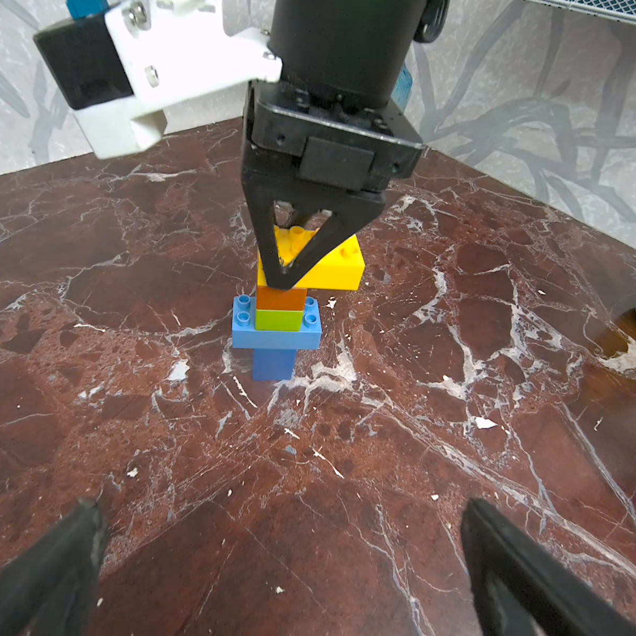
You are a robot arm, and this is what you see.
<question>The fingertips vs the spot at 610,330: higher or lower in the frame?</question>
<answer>In the frame, the fingertips appear lower than the spot at 610,330.</answer>
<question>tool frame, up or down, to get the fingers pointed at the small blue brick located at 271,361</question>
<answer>In the tool frame, the vertical direction toward the small blue brick located at 271,361 is down.</answer>
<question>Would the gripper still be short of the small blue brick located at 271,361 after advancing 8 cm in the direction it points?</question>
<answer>Yep</answer>
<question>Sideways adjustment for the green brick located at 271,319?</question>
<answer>Roughly 0.7 cm left for the green brick located at 271,319.</answer>
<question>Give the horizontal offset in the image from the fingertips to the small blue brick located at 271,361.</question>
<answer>About 0.8 cm left, I think.</answer>
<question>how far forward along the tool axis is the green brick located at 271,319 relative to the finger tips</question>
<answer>Looks like 15.4 cm.</answer>
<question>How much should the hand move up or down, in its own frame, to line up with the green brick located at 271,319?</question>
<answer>The gripper's vertical error to the green brick located at 271,319, expressed in its own frame, is 2.4 cm down.</answer>
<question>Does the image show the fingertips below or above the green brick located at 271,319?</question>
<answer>The fingertips appear below the green brick located at 271,319 in the image.</answer>
